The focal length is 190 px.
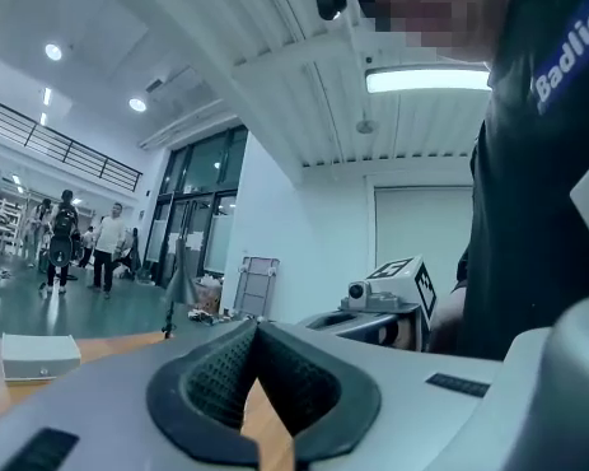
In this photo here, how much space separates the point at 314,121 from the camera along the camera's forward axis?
2117mm

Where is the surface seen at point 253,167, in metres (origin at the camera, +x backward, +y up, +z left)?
(-3.596, 1.358, 0.778)

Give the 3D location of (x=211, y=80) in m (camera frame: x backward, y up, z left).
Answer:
(-1.227, 1.310, 0.635)

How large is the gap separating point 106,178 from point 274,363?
7009 millimetres

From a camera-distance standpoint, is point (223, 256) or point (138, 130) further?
point (138, 130)

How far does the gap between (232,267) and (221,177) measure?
93.37 inches

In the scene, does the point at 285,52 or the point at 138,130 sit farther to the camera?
the point at 138,130

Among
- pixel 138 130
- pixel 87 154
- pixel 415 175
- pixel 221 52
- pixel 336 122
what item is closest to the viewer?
pixel 221 52

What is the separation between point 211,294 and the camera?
10.328ft

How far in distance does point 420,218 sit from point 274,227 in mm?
2260

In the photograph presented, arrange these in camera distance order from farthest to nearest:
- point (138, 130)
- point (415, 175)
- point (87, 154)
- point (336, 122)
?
point (138, 130)
point (87, 154)
point (415, 175)
point (336, 122)

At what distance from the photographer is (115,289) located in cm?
284.2

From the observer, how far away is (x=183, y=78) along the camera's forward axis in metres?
3.036

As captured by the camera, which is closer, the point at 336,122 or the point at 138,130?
the point at 336,122

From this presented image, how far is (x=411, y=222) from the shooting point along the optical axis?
8.997ft

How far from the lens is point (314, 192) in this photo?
310.2 cm

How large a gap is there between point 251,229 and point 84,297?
3.121 meters

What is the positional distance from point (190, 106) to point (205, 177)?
6.592 feet

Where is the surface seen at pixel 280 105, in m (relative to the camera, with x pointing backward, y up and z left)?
(-1.811, 1.395, 0.101)

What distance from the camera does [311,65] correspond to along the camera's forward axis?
135.1 centimetres

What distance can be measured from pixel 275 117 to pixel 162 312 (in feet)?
11.225

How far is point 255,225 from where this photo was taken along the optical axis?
324.6 cm

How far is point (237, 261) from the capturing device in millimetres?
3147
